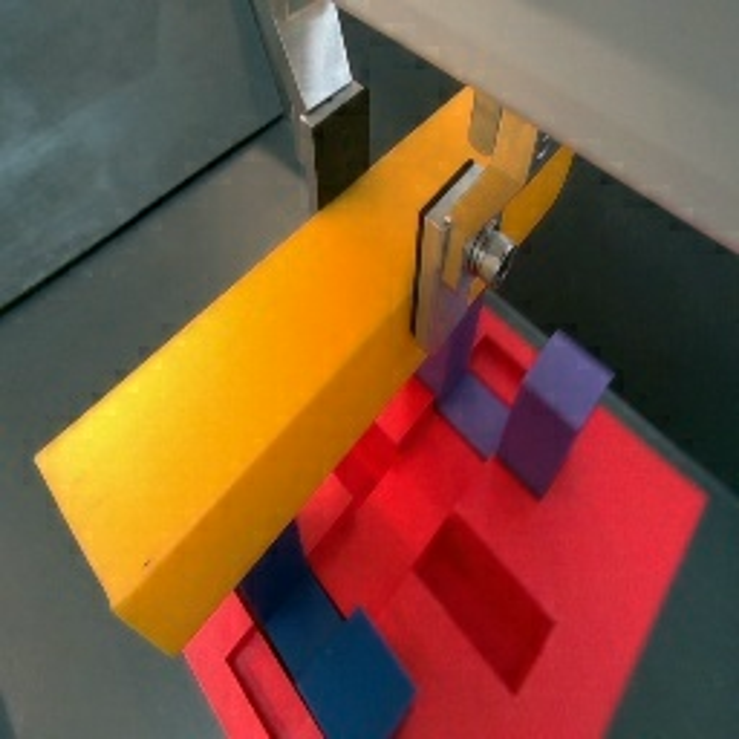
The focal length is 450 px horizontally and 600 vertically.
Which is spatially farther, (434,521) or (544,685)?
(434,521)

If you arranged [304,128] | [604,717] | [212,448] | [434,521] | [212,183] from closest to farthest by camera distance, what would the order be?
[212,448]
[304,128]
[604,717]
[434,521]
[212,183]

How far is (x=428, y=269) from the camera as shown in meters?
0.11

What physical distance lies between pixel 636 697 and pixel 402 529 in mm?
146

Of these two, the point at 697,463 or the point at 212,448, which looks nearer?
the point at 212,448

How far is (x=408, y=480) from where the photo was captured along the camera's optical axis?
0.841 feet

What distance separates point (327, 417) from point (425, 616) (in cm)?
12.9

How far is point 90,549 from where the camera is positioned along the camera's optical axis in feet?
0.30

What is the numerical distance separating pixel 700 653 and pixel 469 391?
0.558 ft

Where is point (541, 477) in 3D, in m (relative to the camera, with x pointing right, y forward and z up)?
(0.092, 0.228, -0.041)

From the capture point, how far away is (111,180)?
0.41m

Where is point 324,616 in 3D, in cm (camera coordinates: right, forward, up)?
(-1.8, 22.3, -9.2)

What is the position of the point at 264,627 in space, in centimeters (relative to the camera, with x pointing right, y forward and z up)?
(-4.8, 22.2, -9.6)

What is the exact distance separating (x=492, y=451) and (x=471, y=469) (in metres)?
0.01

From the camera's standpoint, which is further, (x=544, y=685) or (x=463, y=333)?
(x=463, y=333)

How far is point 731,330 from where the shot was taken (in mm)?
256

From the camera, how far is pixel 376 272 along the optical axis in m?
0.13

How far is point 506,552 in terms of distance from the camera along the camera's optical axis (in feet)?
0.74

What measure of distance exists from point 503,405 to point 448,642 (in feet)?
0.37

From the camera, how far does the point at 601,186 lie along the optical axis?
27.6 cm

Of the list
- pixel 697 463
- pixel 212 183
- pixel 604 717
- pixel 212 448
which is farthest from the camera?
pixel 212 183

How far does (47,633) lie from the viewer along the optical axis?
0.26m
